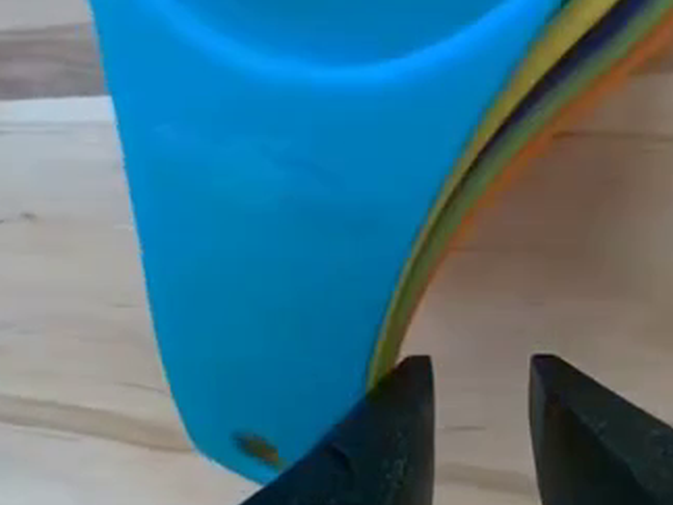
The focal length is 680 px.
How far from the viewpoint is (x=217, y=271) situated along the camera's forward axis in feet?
0.365

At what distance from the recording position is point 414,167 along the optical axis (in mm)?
91

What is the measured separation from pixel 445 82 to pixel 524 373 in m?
0.081

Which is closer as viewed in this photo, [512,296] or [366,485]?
[366,485]

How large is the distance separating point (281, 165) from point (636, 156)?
0.068 m

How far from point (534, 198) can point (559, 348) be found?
3.3 centimetres

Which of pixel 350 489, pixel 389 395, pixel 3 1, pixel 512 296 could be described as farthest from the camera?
pixel 3 1

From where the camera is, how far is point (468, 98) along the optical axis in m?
0.085

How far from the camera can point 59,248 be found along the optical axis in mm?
193

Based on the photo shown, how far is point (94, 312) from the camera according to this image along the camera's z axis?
0.195 metres

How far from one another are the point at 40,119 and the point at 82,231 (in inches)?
1.17

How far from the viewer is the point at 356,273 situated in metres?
0.100

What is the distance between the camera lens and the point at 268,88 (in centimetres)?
9.7

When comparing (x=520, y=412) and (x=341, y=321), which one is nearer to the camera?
(x=341, y=321)

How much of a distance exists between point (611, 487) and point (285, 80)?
6.7cm

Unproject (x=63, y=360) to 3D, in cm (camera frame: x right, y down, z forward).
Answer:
(-7.8, 3.2, 20.6)

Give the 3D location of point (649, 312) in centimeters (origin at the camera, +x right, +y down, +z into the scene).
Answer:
(6.3, 1.2, 12.9)

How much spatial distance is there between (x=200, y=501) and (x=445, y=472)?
0.079 m

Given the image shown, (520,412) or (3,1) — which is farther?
(3,1)

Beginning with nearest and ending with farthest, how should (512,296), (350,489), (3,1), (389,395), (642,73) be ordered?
(350,489) < (389,395) < (642,73) < (512,296) < (3,1)

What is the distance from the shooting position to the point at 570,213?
130mm

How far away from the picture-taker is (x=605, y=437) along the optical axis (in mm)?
72

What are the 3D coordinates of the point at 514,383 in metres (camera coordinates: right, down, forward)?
(0.040, 0.029, 0.146)
